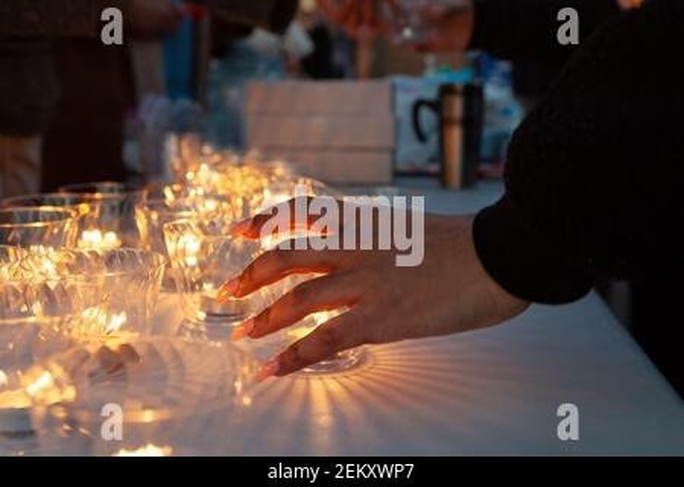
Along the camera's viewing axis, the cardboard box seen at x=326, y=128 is 2.9 metres out.
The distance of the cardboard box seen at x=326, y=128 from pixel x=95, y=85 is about 0.6 metres.
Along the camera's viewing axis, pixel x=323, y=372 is 1.2 metres out.
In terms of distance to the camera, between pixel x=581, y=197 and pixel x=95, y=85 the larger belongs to pixel x=95, y=85.
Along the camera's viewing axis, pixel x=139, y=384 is 1.2 metres out.
